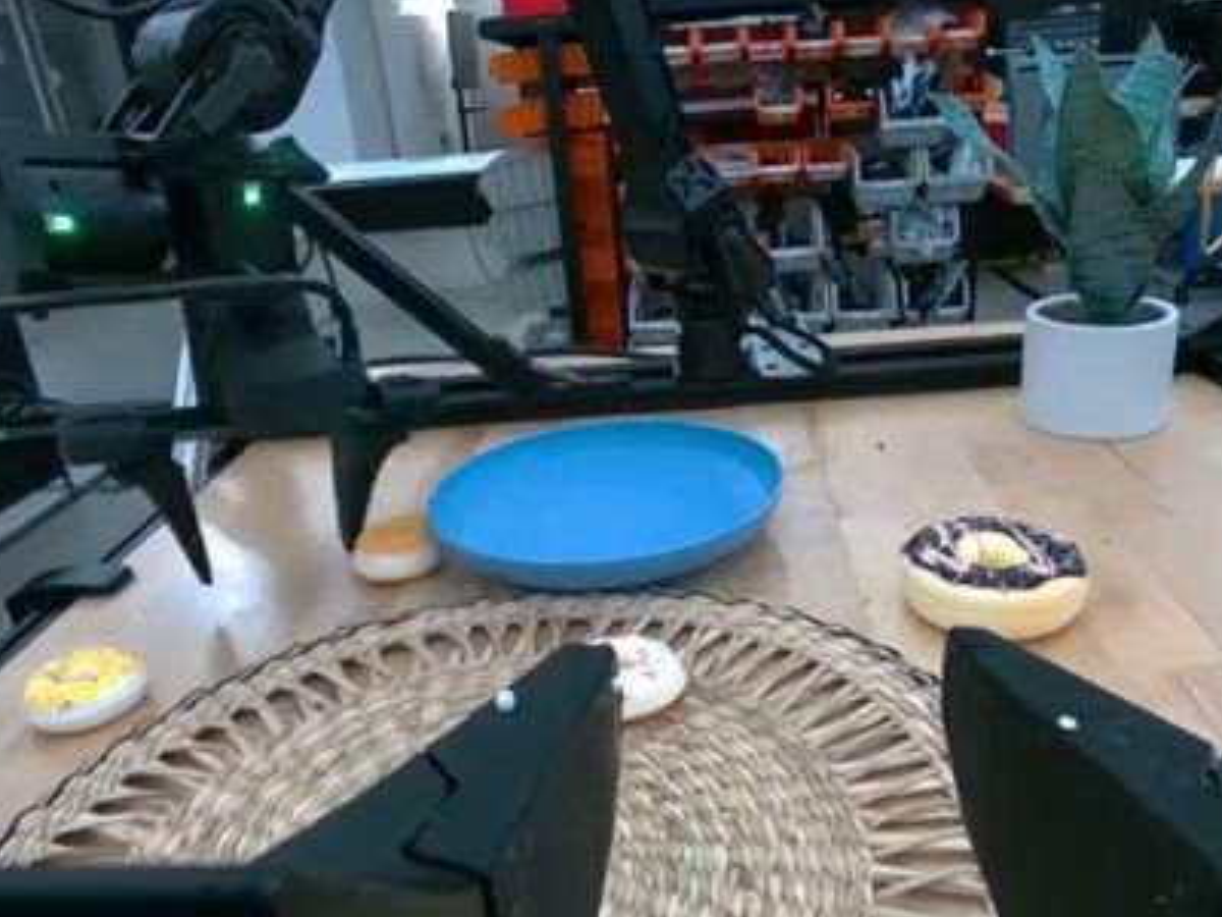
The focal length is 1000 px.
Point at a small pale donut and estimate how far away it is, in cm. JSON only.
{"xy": [994, 573], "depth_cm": 42.8}
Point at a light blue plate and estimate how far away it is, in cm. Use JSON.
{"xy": [600, 505], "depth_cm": 58.5}
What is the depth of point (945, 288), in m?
2.320
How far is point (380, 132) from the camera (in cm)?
432.4
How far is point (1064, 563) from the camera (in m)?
0.431
